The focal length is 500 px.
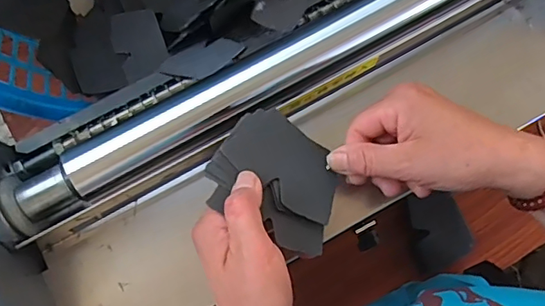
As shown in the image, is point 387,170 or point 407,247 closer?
point 387,170

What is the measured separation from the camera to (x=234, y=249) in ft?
0.970

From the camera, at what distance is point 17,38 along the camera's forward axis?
1.670 ft

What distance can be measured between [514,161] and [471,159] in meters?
0.025

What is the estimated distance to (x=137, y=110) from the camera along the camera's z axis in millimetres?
440

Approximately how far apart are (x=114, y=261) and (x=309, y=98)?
0.193 m

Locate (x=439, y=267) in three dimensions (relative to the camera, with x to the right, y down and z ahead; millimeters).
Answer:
(182, 124, 548)

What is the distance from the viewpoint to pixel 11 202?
0.349 metres

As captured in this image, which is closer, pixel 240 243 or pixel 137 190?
pixel 240 243

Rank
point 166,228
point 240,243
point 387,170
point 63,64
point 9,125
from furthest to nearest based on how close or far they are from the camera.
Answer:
1. point 9,125
2. point 63,64
3. point 166,228
4. point 387,170
5. point 240,243

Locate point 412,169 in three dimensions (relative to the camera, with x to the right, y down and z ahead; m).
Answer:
(0.089, 0.010, 0.318)

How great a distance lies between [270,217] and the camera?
332mm

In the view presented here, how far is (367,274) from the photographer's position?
0.552m

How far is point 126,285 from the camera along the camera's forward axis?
378mm

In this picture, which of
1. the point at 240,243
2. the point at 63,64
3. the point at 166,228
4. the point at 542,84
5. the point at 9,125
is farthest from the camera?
the point at 9,125

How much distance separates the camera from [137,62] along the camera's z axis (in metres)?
0.509

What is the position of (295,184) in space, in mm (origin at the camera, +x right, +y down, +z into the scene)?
(15, 21, 340)

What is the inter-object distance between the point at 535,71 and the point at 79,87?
437 millimetres

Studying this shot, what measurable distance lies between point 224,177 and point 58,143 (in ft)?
0.631

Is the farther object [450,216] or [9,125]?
[9,125]

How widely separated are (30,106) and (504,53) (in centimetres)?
44.0

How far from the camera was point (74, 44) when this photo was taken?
0.527 meters

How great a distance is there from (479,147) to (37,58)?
17.03 inches
